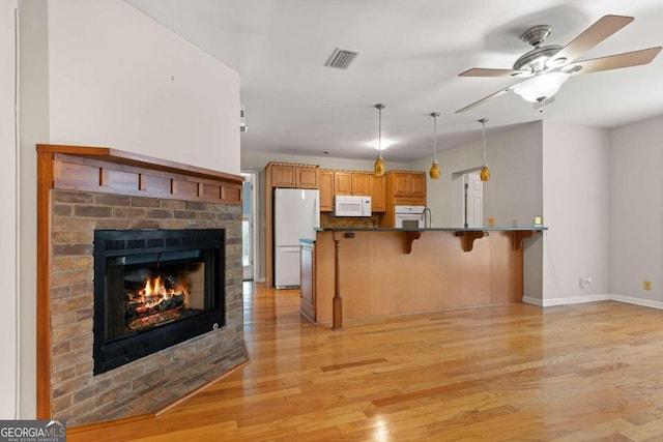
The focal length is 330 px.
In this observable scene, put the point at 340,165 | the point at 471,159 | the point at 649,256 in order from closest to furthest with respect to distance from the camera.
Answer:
the point at 649,256
the point at 471,159
the point at 340,165

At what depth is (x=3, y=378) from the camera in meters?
1.25

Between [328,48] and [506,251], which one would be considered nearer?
[328,48]

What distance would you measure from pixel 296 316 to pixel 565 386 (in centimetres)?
260

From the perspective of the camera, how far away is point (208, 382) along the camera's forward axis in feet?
7.21

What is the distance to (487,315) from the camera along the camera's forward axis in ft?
12.7

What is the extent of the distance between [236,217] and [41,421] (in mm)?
1676

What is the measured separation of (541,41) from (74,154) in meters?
3.00

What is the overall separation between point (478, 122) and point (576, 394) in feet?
11.1

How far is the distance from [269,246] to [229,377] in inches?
139

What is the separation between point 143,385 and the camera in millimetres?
2025

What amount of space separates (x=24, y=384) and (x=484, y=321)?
3.80 m

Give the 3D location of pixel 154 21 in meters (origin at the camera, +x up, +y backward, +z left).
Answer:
(1.29, -2.11, 1.14)

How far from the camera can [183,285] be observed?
2.52 meters

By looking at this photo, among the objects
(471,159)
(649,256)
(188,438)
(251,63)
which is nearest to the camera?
(188,438)

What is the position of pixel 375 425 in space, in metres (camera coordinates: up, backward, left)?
(-1.09, -1.74, -0.23)

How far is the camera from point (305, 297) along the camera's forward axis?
3.96 m

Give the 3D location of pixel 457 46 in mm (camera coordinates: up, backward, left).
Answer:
(1312, -2443, -943)

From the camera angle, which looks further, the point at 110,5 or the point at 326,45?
the point at 326,45

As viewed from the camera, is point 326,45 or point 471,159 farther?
point 471,159

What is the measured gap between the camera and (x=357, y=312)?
12.3ft

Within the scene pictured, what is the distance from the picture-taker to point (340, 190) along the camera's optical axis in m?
6.29

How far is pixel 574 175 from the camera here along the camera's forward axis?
4461 millimetres
